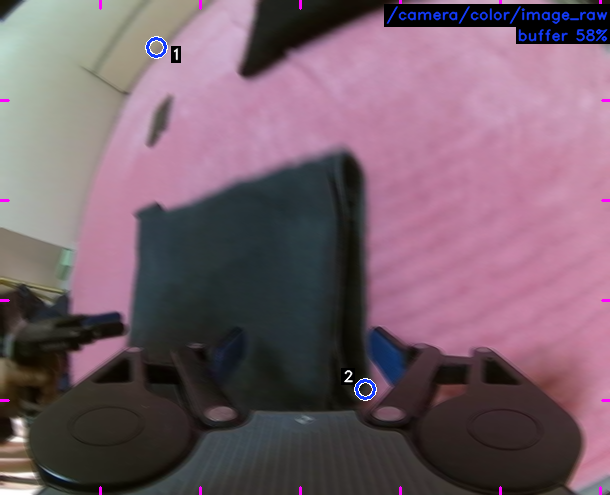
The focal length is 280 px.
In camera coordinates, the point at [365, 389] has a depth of 150 mm.
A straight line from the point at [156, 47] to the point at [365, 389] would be 1888 mm long.
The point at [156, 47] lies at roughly 1129 mm from the camera.
